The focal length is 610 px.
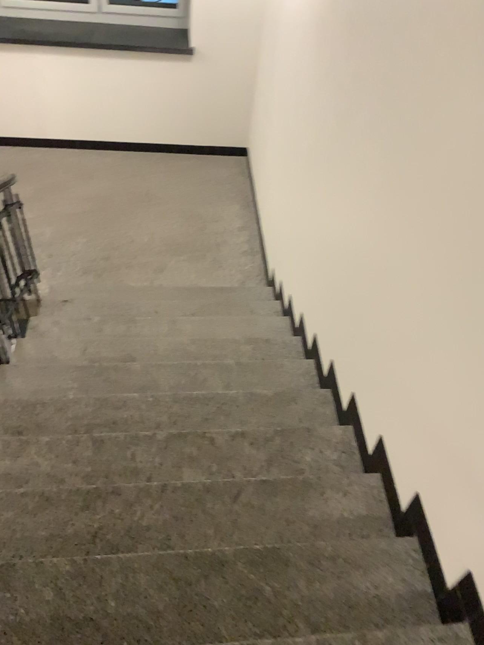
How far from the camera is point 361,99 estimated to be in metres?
2.36

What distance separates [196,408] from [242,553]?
0.93 metres

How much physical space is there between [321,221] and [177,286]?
5.12 feet

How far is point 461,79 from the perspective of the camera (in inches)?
62.1

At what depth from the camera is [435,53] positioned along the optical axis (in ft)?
5.66

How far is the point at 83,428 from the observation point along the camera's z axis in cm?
250

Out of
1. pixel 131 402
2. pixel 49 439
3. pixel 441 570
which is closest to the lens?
pixel 441 570

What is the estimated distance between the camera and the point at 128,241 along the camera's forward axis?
4872mm

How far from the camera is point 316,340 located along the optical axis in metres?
3.15

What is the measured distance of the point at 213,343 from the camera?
3.34m

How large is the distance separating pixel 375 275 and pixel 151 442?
3.58 ft

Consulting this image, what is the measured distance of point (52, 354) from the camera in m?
3.16

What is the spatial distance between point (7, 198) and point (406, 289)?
2.68 m

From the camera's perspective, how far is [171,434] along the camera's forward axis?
2494 mm

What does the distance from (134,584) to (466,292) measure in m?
1.20

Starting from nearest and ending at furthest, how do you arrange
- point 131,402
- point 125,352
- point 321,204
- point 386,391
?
point 386,391
point 131,402
point 321,204
point 125,352

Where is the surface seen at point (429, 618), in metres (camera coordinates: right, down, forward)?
(0.52, 0.82, 1.68)

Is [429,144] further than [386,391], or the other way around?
[386,391]

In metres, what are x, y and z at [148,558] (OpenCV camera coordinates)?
(-0.27, 0.69, 1.80)

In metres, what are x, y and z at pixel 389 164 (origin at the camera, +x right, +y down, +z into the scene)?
(0.51, -0.54, 2.07)

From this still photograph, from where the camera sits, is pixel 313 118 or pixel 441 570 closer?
pixel 441 570

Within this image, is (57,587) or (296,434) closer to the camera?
(57,587)

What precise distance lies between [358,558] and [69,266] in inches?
128
